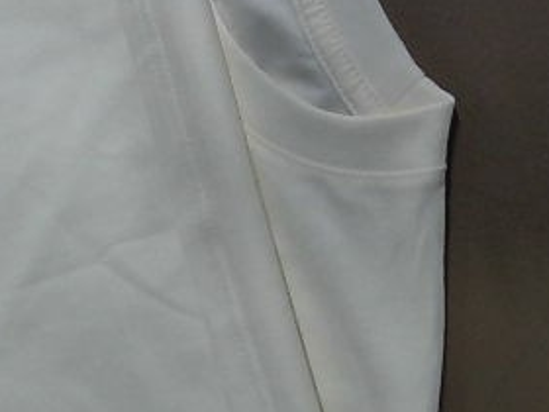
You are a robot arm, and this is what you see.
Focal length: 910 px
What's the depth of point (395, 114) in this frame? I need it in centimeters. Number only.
30.5
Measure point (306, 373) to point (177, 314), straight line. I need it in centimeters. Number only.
5.7
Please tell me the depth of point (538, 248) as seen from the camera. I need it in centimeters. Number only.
29.3
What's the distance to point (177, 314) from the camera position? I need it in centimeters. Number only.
34.9
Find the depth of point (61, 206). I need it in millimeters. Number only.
373
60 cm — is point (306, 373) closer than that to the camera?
Yes
